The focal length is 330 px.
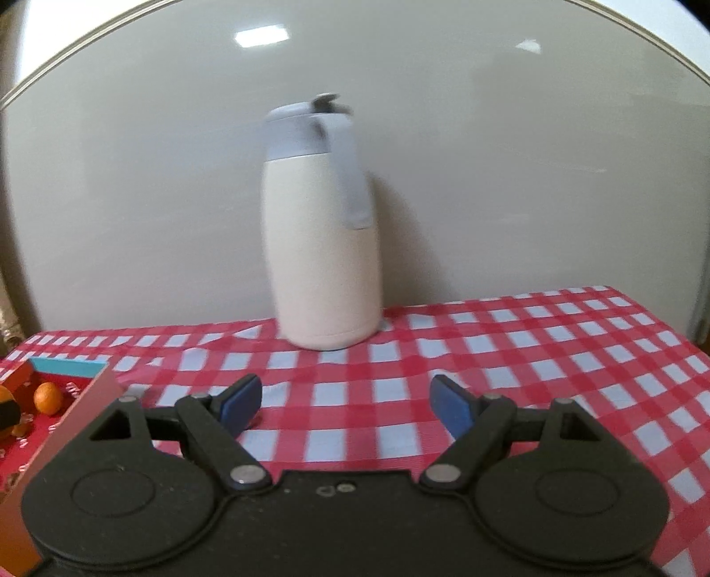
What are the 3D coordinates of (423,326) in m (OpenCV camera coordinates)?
(0.092, 0.030, 0.390)

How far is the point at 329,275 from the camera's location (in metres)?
0.330

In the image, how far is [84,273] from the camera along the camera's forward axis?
0.464 metres

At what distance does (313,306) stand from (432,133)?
0.280 metres

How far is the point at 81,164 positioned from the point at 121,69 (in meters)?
0.174

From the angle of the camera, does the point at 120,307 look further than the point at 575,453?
Yes

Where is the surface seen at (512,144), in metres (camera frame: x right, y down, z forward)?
(0.238, -0.224, 0.395)

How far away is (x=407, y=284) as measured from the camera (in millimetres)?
476

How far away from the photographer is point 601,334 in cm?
31.8

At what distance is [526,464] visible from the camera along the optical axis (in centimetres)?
5.5

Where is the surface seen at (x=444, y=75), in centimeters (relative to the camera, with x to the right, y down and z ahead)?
(13.3, -30.7, 36.0)

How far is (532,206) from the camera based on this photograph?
0.429 metres

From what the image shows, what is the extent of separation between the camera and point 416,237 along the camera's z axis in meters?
0.450

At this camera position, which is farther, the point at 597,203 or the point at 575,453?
the point at 597,203

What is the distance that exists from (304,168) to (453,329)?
0.245 meters

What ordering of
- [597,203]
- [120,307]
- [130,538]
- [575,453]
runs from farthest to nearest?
1. [120,307]
2. [597,203]
3. [575,453]
4. [130,538]

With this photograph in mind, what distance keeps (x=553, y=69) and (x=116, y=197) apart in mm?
717

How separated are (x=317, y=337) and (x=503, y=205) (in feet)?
1.063

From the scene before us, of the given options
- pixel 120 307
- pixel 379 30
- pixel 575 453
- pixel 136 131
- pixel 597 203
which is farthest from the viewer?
pixel 120 307

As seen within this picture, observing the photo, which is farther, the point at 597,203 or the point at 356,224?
the point at 597,203

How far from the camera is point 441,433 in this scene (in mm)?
235

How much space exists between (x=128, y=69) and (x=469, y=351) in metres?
0.628

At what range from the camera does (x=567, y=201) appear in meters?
0.424
